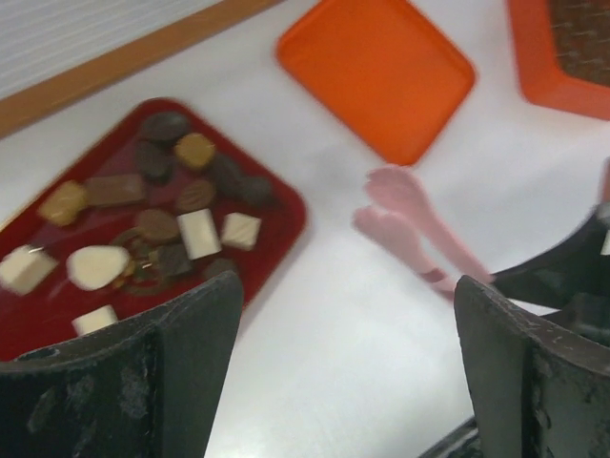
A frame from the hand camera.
Prompt: If the robot moves its gripper to the right, does the gripper move toward the dark red tray at x=11, y=324? Format: JSON
Response: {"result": false}

Prompt: After the gripper moves 9 centimetres in its pointing direction, are the fingertips beyond the point level with the dark red tray at x=11, y=324? Format: JSON
Response: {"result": true}

Prompt: Is the chocolate at x=196, y=196 within reach for the gripper fingertips if they can only go 30 centimetres in a straight line? Format: JSON
Response: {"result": true}

Prompt: Measured from the dark red tray at x=11, y=324, is the chocolate at x=196, y=196 up or down in the camera frame? Format: JSON
Response: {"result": "up"}

